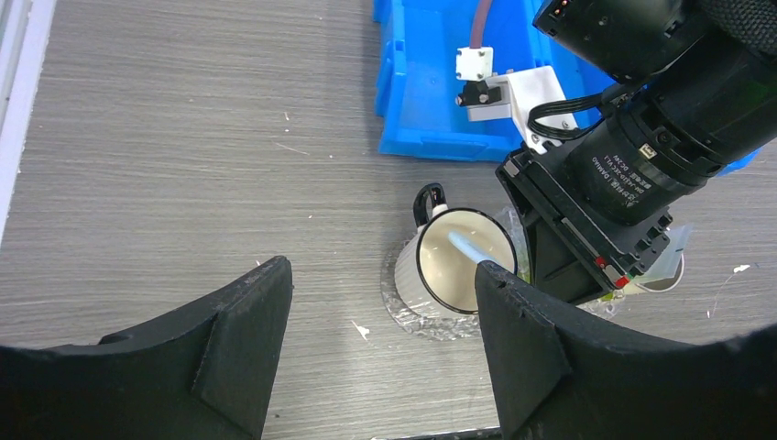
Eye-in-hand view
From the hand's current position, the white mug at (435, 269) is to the right.
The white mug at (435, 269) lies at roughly 32.2 cm from the camera.
